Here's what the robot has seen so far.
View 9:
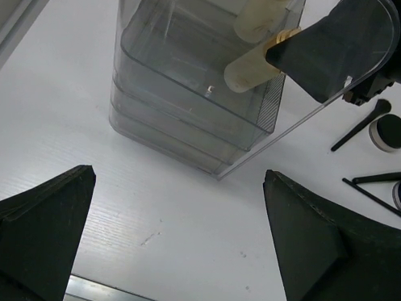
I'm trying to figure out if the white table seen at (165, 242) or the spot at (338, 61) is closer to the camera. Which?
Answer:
The spot at (338, 61)
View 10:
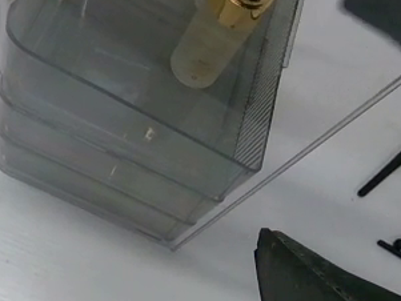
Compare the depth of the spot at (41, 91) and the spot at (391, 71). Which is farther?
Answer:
The spot at (391, 71)
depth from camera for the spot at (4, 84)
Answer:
30.8 cm
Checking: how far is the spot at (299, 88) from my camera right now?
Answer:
57.9 cm
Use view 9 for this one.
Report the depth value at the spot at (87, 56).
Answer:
45.3 cm
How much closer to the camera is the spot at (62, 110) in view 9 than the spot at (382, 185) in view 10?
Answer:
14.7 cm
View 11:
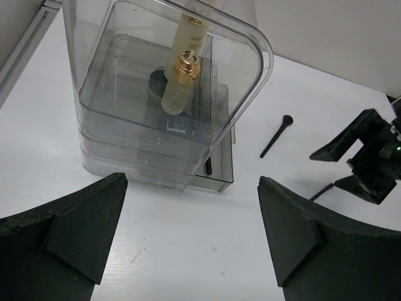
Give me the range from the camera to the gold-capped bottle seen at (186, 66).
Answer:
33.0 cm
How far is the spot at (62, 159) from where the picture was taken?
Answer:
40.0 cm
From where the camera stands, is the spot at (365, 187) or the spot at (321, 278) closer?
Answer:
The spot at (321, 278)
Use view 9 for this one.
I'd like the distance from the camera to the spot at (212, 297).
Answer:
39.6 cm
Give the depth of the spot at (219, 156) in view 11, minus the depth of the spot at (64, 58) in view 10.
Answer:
20.6 cm
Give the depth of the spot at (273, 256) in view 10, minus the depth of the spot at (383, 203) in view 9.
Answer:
-38.4 cm
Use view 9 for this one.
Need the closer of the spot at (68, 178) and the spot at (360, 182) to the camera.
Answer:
The spot at (68, 178)
